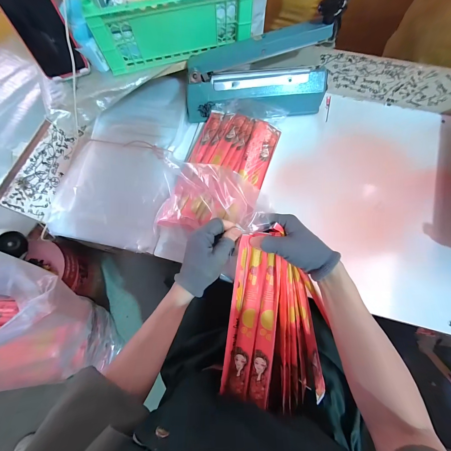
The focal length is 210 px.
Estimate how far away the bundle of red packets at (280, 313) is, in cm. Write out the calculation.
Edge pixels: (284, 259), (264, 409)
Actual size ≈ 24.9 cm
Size in the image = sqrt((284 - 264)^2 + (409 - 259)^2) = 151 px
Depth = focal length * actual size / size in the image = 210 * 24.9 / 151 = 34.6 cm
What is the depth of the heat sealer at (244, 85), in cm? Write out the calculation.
Edge pixels: (187, 84), (327, 75)
Actual size ≈ 29.4 cm
Size in the image = sqrt((327 - 187)^2 + (84 - 75)^2) = 140 px
Depth = focal length * actual size / size in the image = 210 * 29.4 / 140 = 44.1 cm
